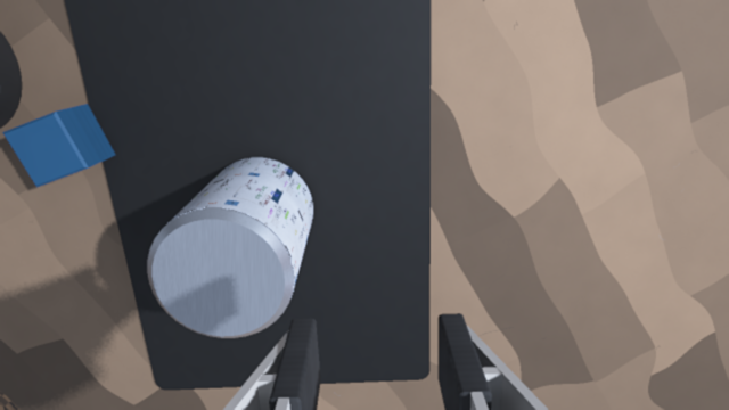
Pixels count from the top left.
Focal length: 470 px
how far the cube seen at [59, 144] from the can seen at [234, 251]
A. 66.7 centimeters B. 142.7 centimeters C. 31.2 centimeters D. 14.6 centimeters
D
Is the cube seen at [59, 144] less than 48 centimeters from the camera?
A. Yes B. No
A
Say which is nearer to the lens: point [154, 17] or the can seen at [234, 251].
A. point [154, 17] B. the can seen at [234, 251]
B
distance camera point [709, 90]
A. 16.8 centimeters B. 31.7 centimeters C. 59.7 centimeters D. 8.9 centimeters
B
